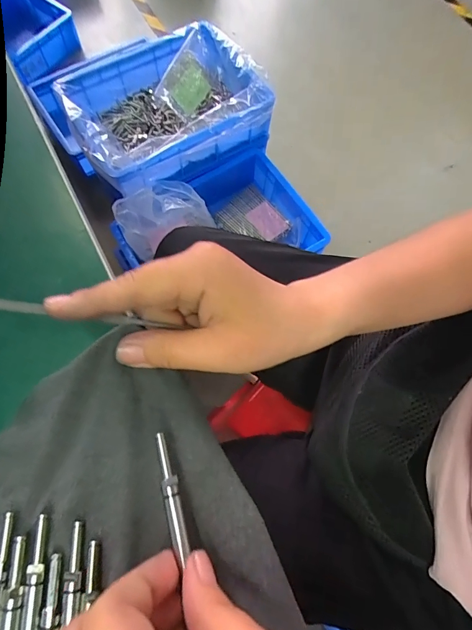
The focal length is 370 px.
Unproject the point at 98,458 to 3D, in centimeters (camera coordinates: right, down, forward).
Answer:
(-6.7, 7.0, 18.2)

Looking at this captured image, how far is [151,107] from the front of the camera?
0.840 meters

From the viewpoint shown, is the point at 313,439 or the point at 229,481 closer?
the point at 229,481

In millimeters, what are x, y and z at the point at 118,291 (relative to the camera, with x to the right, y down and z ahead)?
(-55, -11, 176)

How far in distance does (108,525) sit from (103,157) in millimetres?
693

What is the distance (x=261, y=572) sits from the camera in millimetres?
167

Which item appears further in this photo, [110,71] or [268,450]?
[110,71]

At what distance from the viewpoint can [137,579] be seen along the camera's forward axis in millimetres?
141

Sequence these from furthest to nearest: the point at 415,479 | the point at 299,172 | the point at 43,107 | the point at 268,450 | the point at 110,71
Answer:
the point at 299,172, the point at 43,107, the point at 110,71, the point at 268,450, the point at 415,479

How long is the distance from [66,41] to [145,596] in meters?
1.333

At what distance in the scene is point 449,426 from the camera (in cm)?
28.1

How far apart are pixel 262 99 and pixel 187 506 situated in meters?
0.805

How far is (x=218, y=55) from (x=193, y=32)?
0.066 meters

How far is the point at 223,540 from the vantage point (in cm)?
17.1

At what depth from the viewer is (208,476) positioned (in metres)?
0.182

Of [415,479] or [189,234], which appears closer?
[415,479]

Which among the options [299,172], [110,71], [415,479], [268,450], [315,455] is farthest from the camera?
[299,172]

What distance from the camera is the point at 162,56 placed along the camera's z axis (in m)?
0.811

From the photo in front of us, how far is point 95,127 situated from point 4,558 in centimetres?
75.8

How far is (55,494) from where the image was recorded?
0.180 metres

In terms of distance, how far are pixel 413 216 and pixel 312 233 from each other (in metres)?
0.907

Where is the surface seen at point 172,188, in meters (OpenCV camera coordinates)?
(-0.116, -0.233, 0.687)

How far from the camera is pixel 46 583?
0.164 m
